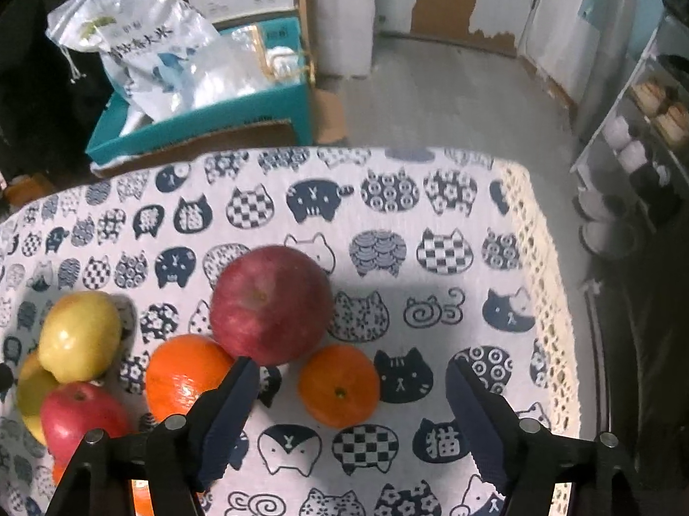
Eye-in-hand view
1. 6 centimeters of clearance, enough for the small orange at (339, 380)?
Yes.
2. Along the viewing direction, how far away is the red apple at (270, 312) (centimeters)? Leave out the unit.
14.6
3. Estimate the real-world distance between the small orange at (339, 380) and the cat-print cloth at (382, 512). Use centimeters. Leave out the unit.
9.6
